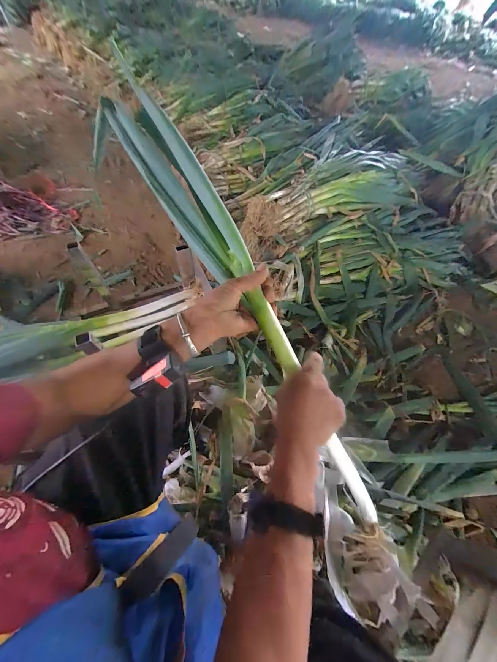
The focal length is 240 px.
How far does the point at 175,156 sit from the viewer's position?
35.1cm

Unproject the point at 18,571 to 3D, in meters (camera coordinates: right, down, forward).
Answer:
(-0.182, 0.191, 0.187)

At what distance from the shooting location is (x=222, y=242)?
0.367 m

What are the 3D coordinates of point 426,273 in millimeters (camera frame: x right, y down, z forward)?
(827, -267, 1107)

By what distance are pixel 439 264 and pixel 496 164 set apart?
29.79 inches

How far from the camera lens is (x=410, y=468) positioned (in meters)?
0.672

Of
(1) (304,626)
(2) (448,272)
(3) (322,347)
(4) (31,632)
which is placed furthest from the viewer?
(2) (448,272)

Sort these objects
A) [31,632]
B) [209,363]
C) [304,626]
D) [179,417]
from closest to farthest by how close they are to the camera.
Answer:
1. [31,632]
2. [304,626]
3. [179,417]
4. [209,363]

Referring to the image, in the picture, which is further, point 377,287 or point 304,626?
point 377,287

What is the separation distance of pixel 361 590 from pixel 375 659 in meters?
0.231

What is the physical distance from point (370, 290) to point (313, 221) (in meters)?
0.400

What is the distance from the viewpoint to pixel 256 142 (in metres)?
1.324

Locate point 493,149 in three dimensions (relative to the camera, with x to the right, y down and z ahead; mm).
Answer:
(1378, -1021, 1345)

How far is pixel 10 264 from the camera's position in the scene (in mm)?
1209

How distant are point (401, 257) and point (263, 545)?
1.196 m

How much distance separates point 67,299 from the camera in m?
1.076

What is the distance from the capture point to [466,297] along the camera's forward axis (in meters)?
1.160

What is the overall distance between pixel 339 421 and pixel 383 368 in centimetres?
68.4

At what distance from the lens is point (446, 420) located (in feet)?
2.643

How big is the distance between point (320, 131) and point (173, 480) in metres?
1.854

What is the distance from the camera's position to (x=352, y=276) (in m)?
1.035

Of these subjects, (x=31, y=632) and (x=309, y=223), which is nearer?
(x=31, y=632)

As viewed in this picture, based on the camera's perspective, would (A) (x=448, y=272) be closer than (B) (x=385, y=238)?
No
